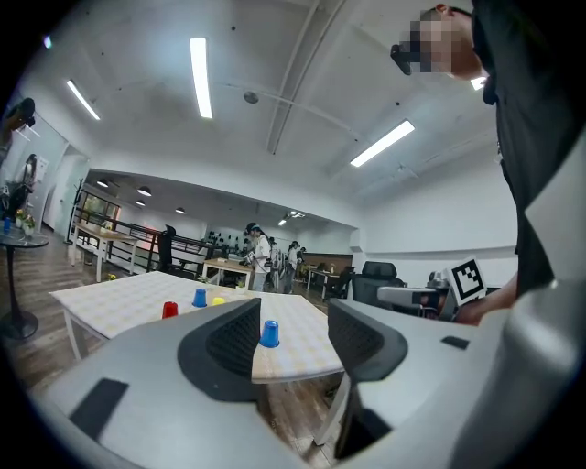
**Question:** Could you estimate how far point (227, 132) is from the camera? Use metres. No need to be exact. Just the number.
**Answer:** 2.6

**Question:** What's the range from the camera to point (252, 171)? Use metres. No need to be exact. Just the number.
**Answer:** 2.9

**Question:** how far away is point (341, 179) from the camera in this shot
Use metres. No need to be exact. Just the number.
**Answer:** 3.6

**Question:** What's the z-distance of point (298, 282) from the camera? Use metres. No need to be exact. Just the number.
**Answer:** 5.6

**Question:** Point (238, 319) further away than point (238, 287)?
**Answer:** No.

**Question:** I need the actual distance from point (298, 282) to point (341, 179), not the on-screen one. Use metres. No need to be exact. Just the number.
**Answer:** 4.3

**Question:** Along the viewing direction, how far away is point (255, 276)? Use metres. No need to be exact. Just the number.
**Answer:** 2.2

